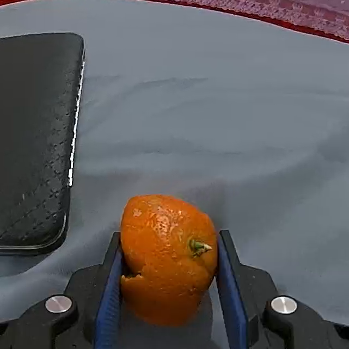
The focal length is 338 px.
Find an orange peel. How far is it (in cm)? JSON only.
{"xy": [168, 260], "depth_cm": 9.6}
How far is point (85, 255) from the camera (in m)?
0.124
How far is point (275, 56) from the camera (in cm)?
23.8
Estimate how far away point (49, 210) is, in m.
0.131
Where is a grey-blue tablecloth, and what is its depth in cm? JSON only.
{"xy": [279, 118], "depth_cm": 18.9}
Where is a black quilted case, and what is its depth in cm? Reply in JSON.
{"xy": [1, 146], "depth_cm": 14.9}
